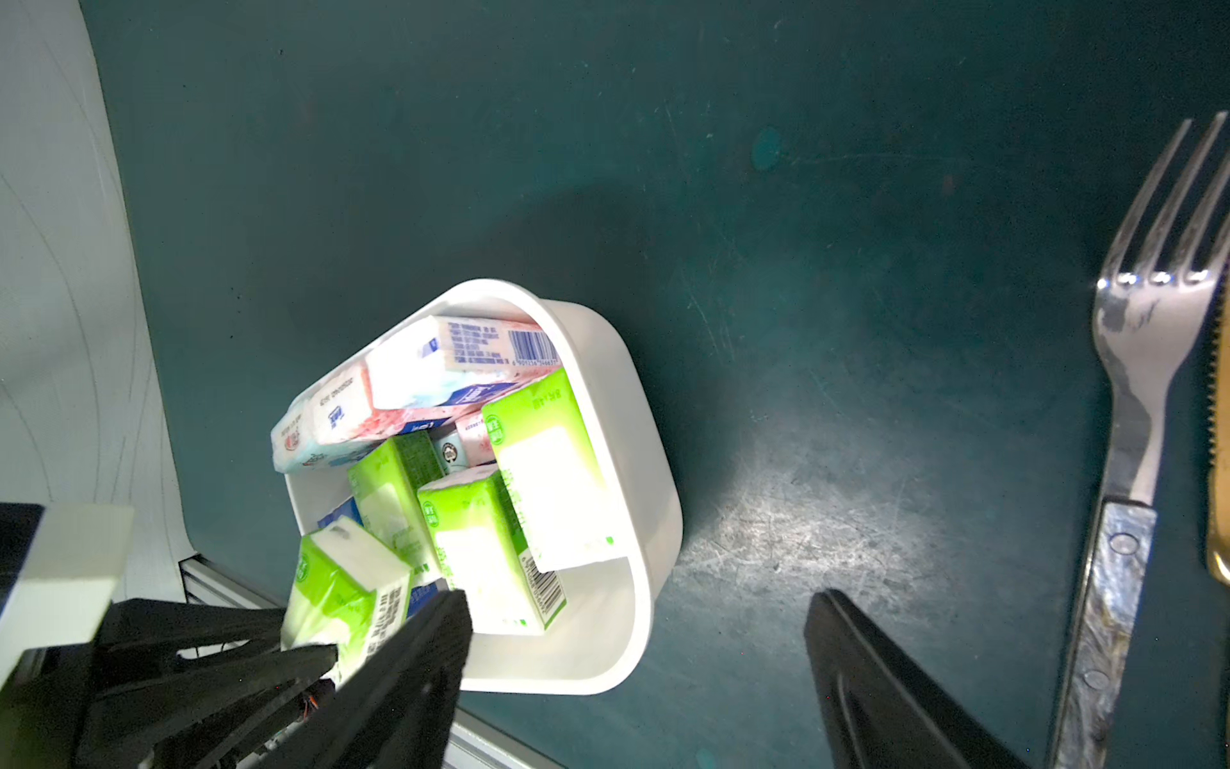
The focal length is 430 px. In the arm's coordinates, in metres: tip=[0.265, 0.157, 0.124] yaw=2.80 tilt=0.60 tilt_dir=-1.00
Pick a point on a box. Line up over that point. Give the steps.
Box: at (638, 427)
Spot straight below the gripper: (756, 472)
Error right in the image: about -0.045 m
Error up in the image: about 0.020 m
Image right, in the arm's axes = (cos(yaw), sin(yaw)) = (cos(2.80), sin(2.80)) = (-0.942, 0.335)
Image up, in the arm's axes = (-sin(yaw), cos(yaw)) = (-0.335, -0.942)
Move = error right * image right + error up * image up = -0.045 * (-0.942, 0.335) + 0.020 * (-0.335, -0.942) = (0.036, -0.034) m
Target = tip + move = (0.265, 0.157) + (0.036, -0.034) = (0.301, 0.123) m
Length of the move = sqrt(0.036^2 + (-0.034)^2) = 0.050 m
Already lined up (within 0.02 m)? 0.050 >= 0.02, so no
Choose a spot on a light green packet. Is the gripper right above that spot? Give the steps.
Light green packet: at (341, 586)
Spot straight below the gripper: (756, 472)
Error right in the image: about -0.173 m
Error up in the image: about -0.055 m
Image right, in the arm's axes = (cos(yaw), sin(yaw)) = (cos(2.80), sin(2.80)) = (-0.942, 0.335)
Image up, in the arm's axes = (-sin(yaw), cos(yaw)) = (-0.335, -0.942)
Move = error right * image right + error up * image up = -0.173 * (-0.942, 0.335) + (-0.055) * (-0.335, -0.942) = (0.181, -0.006) m
Target = tip + move = (0.265, 0.157) + (0.181, -0.006) = (0.446, 0.151) m
Length of the move = sqrt(0.181^2 + (-0.006)^2) = 0.181 m
Lined up (within 0.02 m)? 0.181 >= 0.02, so no
